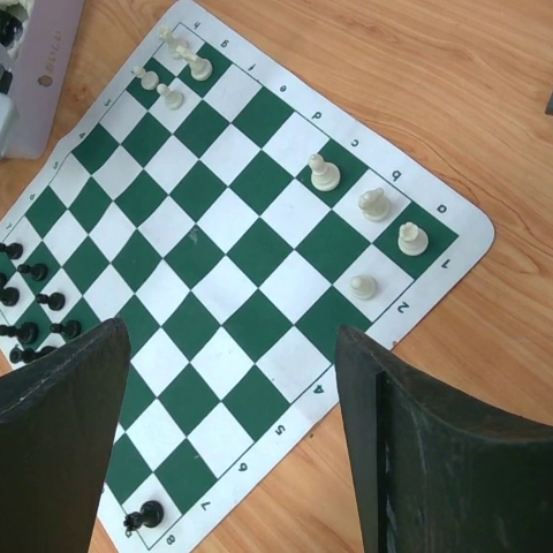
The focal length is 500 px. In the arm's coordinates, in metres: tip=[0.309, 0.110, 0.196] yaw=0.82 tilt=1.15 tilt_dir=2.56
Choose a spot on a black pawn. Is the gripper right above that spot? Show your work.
Black pawn: pixel (52, 300)
Where the gripper would land: (346, 364)
Gap right in the picture ≈ -0.244 m
Gap up in the picture ≈ 0.059 m
Picture right, in the arm's axes = (cos(yaw), sin(yaw)) = (cos(0.82), sin(0.82)) = (0.682, 0.731)
Picture up, in the arm's axes = (-sin(yaw), cos(yaw)) = (-0.731, 0.682)
Move = gap right × picture right + gap up × picture up = -0.244 × (0.682, 0.731) + 0.059 × (-0.731, 0.682) = (-0.210, -0.138) m
New position = tip + move = (0.309, 0.110) + (-0.210, -0.138) = (0.099, -0.028) m
Distance to move = √((-0.210)² + (-0.138)²) = 0.251 m
Lined up (within 0.02 m)? 0.251 ≥ 0.02, so no
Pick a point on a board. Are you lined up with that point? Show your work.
Board: pixel (174, 219)
Where the gripper would land: (346, 364)
Gap right in the picture ≈ -0.128 m
Gap up in the picture ≈ 0.114 m
Picture right, in the arm's axes = (cos(yaw), sin(yaw)) = (cos(0.82), sin(0.82)) = (0.682, 0.731)
Picture up, in the arm's axes = (-sin(yaw), cos(yaw)) = (-0.731, 0.682)
Move = gap right × picture right + gap up × picture up = -0.128 × (0.682, 0.731) + 0.114 × (-0.731, 0.682) = (-0.171, -0.016) m
New position = tip + move = (0.309, 0.110) + (-0.171, -0.016) = (0.138, 0.094) m
Distance to move = √((-0.171)² + (-0.016)²) = 0.172 m
Lined up (within 0.02 m)? 0.172 ≥ 0.02, so no
